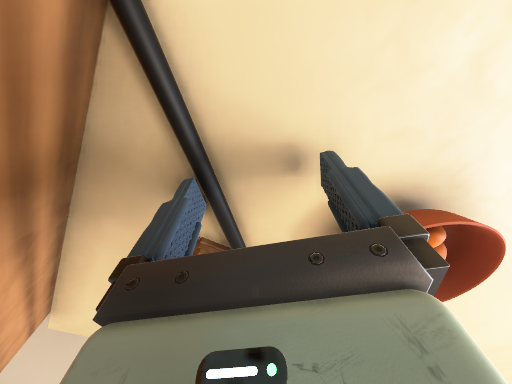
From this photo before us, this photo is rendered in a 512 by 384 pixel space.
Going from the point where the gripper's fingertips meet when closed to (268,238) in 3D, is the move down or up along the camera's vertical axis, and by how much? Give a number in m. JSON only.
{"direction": "down", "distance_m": 0.060}

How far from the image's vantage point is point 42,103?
107 mm

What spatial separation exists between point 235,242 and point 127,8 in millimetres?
180

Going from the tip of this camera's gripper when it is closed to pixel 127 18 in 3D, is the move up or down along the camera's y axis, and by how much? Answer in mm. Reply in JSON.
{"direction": "up", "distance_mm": 82}

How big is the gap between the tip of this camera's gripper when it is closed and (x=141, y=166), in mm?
101

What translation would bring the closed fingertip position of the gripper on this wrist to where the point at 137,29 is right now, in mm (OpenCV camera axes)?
(-66, -79, -48)

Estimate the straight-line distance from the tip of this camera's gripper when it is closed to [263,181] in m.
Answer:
0.02

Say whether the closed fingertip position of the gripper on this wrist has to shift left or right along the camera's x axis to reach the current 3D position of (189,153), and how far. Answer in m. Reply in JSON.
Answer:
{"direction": "left", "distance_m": 0.051}

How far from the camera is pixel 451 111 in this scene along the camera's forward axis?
0.471ft

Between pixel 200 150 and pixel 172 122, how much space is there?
0.085ft

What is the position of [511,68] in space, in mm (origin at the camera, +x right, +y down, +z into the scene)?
(168, -81, 129)

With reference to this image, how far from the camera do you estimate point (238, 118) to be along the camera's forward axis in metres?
0.15

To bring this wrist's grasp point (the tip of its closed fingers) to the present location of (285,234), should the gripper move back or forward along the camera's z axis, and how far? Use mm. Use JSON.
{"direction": "forward", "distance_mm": 59}

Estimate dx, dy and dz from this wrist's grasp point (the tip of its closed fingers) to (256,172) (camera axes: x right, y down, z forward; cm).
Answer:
(-0.1, -0.8, 1.7)

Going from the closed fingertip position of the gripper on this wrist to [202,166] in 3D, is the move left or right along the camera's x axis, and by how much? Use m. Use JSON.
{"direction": "left", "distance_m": 0.043}

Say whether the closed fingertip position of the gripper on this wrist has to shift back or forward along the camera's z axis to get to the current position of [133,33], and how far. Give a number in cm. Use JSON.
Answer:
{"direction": "back", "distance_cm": 4.7}

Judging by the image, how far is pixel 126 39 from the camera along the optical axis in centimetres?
12.0

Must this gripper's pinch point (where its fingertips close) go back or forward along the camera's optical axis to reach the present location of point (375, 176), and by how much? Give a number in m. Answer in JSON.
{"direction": "forward", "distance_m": 0.020}

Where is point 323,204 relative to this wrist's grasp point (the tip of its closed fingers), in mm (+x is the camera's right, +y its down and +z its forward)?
(64, 21, 37)
